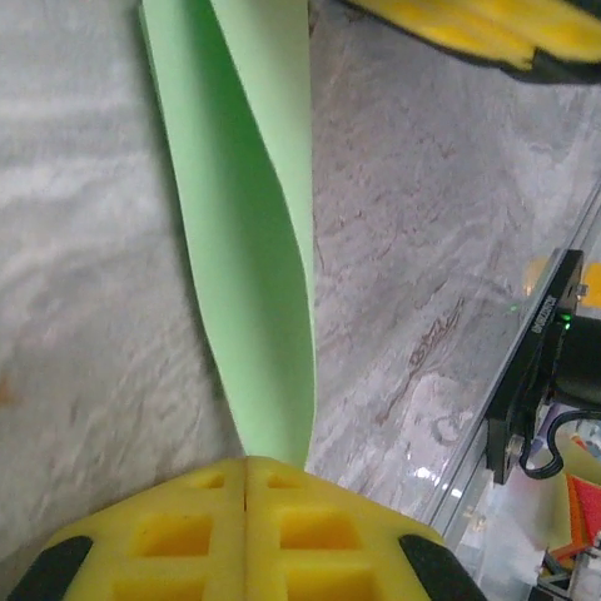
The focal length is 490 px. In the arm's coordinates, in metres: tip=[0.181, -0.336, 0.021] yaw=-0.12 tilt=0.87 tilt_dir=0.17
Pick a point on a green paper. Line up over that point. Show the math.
Green paper: at (231, 59)
Spot straight below the gripper: (211, 470)
Error right in the picture: about 0.000 m
Error up in the picture: about 0.075 m
Picture right, in the arm's axes = (cos(yaw), sin(yaw)) = (cos(-0.12), sin(-0.12)) = (0.993, -0.120)
Picture up, in the arm's axes = (-sin(yaw), cos(yaw)) = (0.120, 0.993)
Move = error right * picture right + error up * picture up = 0.000 * (0.993, -0.120) + 0.075 * (0.120, 0.993) = (0.009, 0.074) m
Goal = tip + move = (0.181, -0.336) + (0.009, 0.074) = (0.190, -0.262) m
Length of the move = sqrt(0.009^2 + 0.074^2) = 0.075 m
Lined up before the move (within 0.02 m)? 0.075 >= 0.02, so no
